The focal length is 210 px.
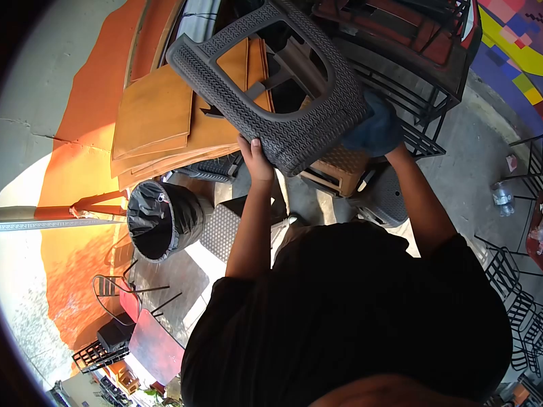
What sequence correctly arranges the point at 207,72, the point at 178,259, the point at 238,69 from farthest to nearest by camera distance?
the point at 178,259 > the point at 238,69 > the point at 207,72

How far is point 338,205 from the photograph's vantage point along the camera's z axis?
1.65 m

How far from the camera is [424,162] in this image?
131.9 cm

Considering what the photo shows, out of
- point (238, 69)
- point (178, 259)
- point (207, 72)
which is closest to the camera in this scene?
point (207, 72)

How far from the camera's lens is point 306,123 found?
38.7cm

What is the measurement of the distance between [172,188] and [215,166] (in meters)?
0.33

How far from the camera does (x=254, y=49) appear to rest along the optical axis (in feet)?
2.27

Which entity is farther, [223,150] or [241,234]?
[223,150]

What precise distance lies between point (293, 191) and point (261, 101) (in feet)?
3.36

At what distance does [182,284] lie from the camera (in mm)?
1937

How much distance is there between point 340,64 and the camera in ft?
1.16

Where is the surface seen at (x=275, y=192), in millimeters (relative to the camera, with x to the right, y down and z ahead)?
(35, -86, 1703)

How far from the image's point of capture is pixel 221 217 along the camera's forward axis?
1.13 m

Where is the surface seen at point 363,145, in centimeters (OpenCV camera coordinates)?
(20.2, -13.2, 41.9)

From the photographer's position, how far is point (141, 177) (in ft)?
2.87

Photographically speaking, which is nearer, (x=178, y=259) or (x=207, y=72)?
(x=207, y=72)

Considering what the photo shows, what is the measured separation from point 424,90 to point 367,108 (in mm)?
1497

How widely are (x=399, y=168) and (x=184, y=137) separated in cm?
72.7

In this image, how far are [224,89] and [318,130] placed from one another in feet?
0.74

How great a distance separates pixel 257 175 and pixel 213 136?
0.41 meters

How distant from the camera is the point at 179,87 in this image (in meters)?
0.70

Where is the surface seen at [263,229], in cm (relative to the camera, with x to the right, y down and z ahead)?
(-2.0, 6.0, 48.9)
